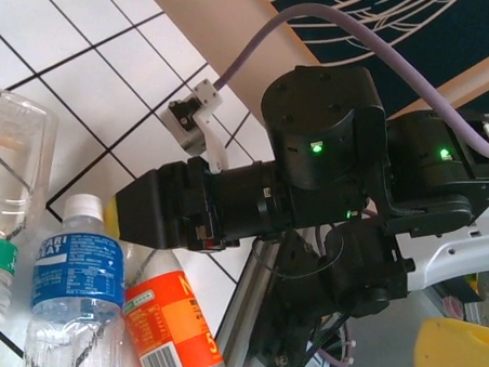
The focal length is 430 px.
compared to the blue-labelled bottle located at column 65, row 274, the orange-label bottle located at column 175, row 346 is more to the right in this shot.
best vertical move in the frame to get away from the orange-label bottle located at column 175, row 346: up
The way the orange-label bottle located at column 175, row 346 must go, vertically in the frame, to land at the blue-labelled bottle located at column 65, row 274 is up.
